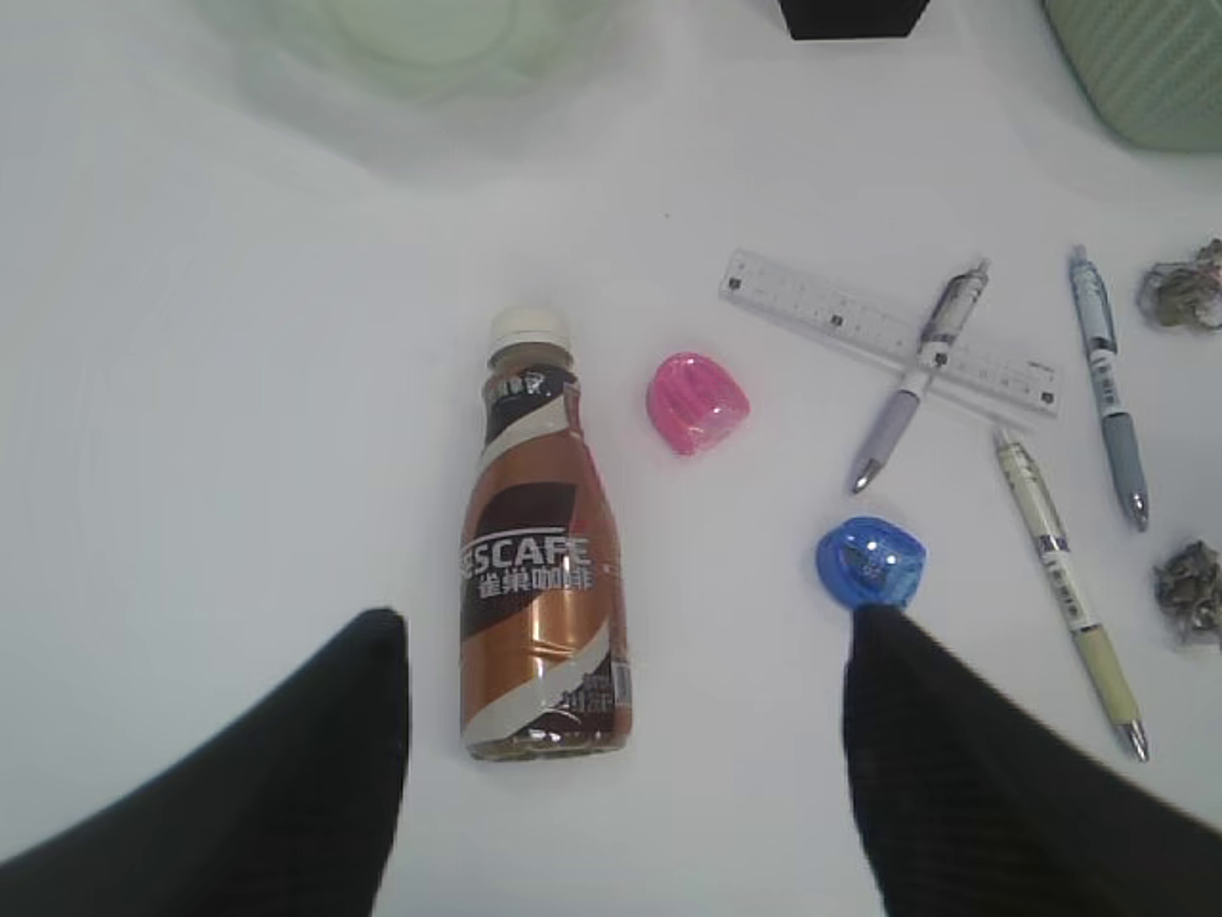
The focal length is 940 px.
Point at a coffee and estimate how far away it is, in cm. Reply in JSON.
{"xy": [545, 574], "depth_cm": 30.8}
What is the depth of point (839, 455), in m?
0.41
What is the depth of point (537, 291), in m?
0.41
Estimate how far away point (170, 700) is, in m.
0.32
